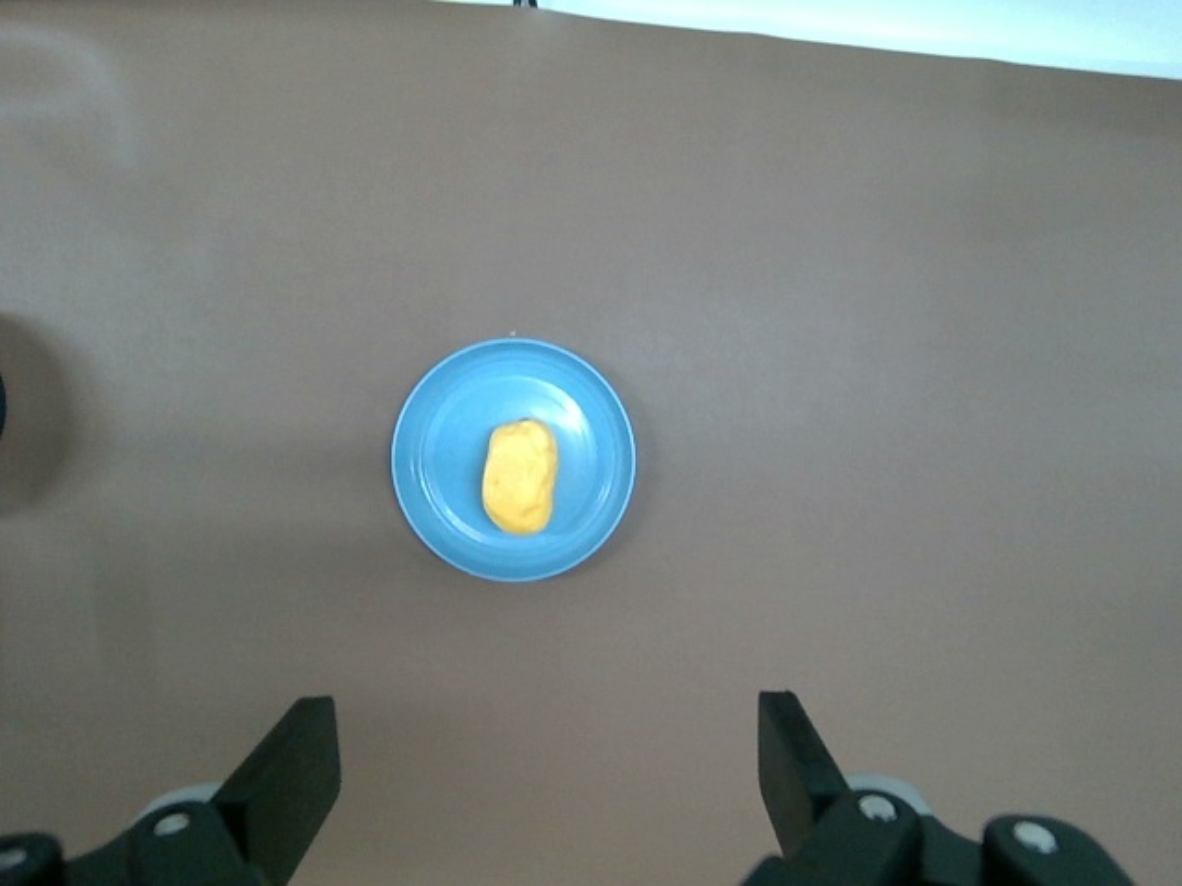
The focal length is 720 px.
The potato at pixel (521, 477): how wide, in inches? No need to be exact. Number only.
2
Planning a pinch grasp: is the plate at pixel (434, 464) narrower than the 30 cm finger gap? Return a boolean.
true
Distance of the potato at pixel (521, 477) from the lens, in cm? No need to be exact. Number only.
55
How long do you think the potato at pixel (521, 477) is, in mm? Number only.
88
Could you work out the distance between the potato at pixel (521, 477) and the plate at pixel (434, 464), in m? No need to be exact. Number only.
0.09
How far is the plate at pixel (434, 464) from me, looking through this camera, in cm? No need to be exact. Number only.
59
